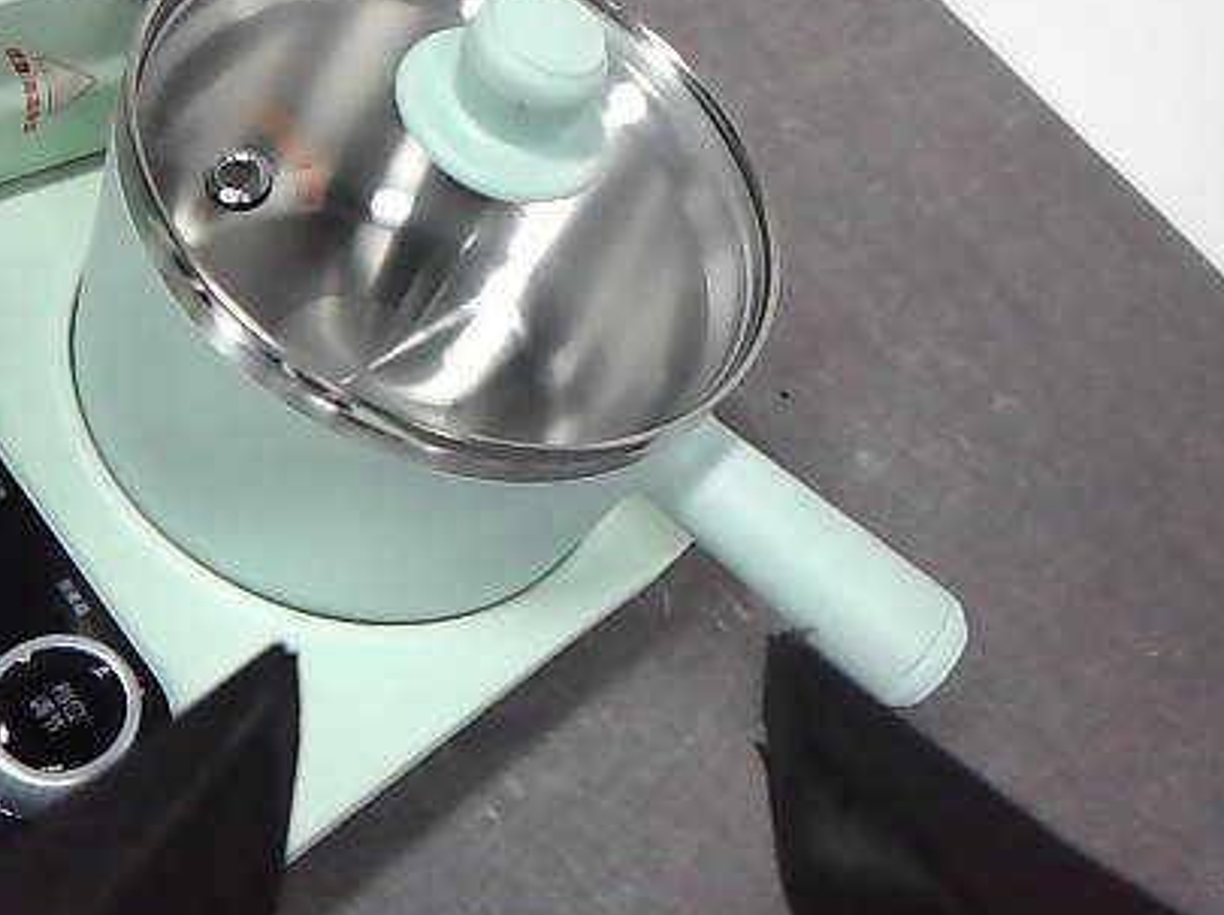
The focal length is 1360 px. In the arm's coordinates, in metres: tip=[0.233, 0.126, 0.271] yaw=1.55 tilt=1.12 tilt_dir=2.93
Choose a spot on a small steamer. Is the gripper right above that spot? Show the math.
Small steamer: at (358, 472)
Where the gripper would land: below the image
Offset right in the image ≈ 0.008 m
Offset up in the image ≈ 0.108 m
Image right, in the arm's axes = (cos(yaw), sin(yaw)) = (cos(1.55), sin(1.55)) = (0.021, 1.000)
Image up, in the arm's axes = (-sin(yaw), cos(yaw)) = (-1.000, 0.021)
Move = offset right × image right + offset up × image up = 0.008 × (0.021, 1.000) + 0.108 × (-1.000, 0.021) = (-0.108, 0.010) m
New position = tip + move = (0.233, 0.126) + (-0.108, 0.010) = (0.125, 0.136) m
Length of the move = √((-0.108)² + 0.010²) = 0.108 m
Lined up (within 0.02 m)? 0.108 ≥ 0.02, so no
